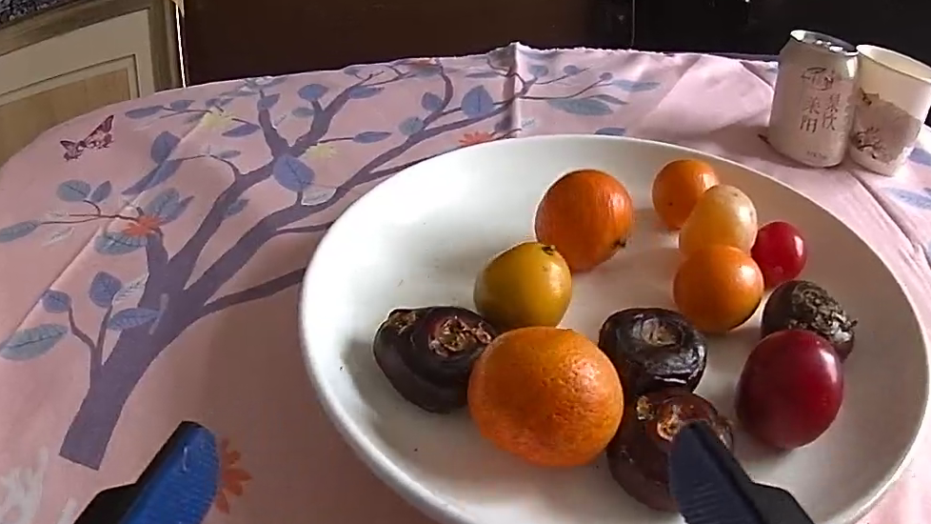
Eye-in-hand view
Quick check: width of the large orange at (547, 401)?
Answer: 4.5cm
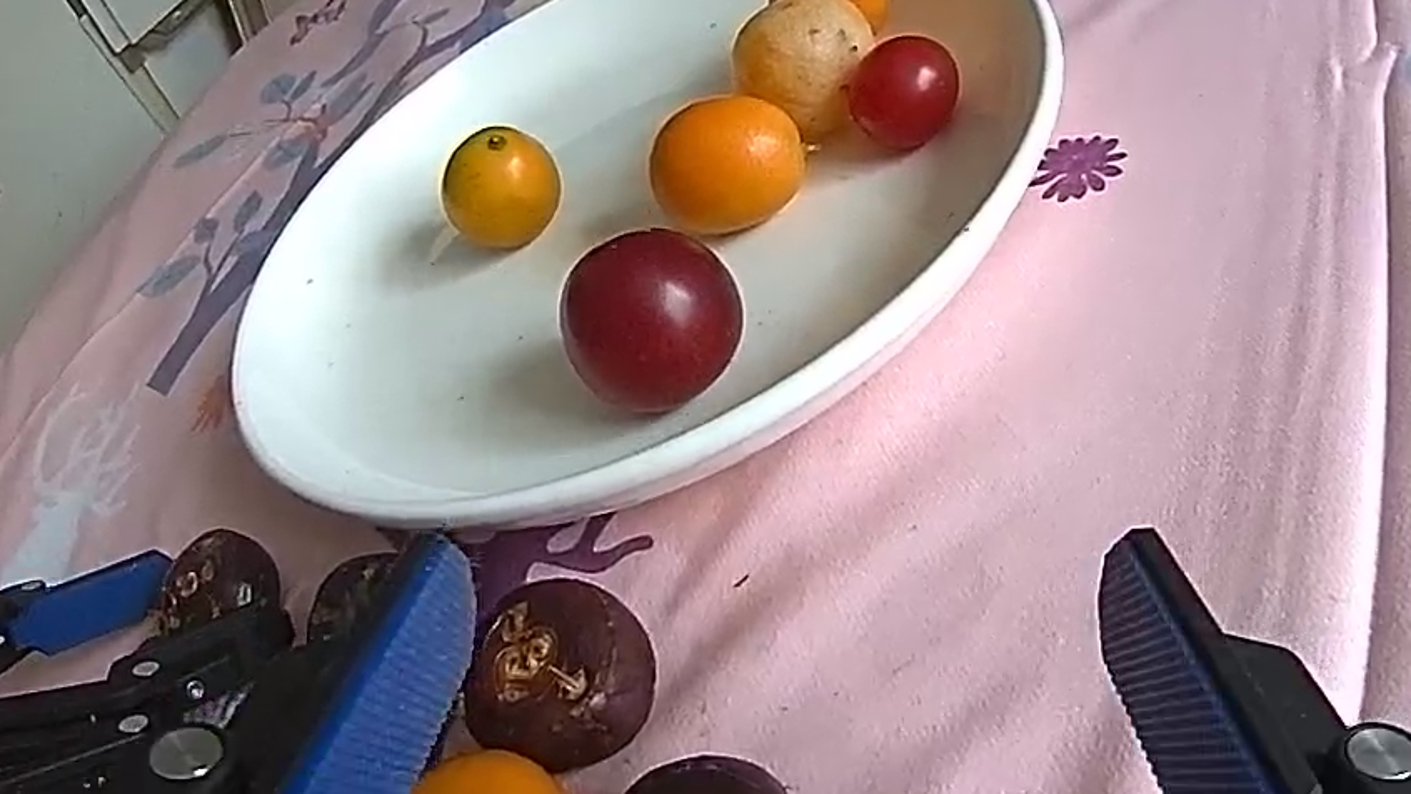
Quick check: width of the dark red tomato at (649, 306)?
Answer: 4.1cm
